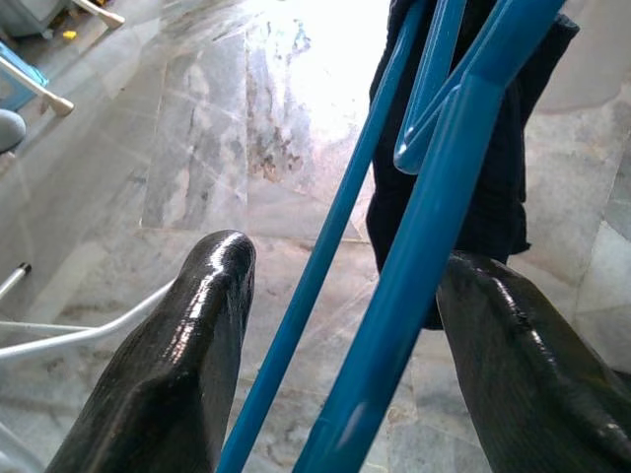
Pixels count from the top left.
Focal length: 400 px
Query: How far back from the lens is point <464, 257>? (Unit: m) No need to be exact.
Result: 0.09 m
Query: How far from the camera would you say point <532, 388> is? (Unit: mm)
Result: 60 mm
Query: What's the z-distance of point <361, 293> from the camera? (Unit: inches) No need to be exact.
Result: 31 in
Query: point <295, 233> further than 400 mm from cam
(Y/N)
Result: Y
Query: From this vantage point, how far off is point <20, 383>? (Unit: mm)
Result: 905 mm
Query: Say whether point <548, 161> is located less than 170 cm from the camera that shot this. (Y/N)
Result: Y
